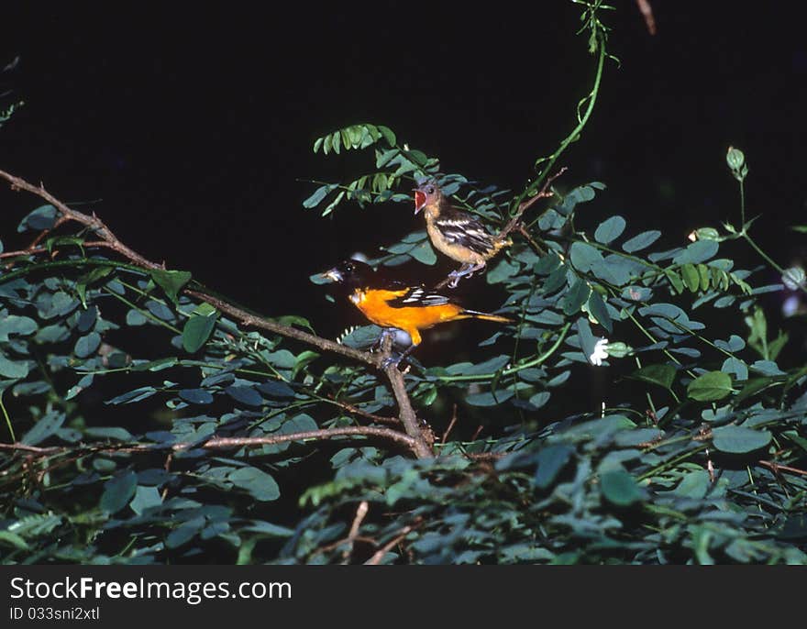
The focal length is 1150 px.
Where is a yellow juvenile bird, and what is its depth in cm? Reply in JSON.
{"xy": [456, 232], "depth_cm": 108.8}
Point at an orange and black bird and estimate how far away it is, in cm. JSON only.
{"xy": [399, 303], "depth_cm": 123.5}
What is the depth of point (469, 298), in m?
1.295
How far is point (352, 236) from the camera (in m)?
1.625
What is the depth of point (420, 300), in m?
1.245
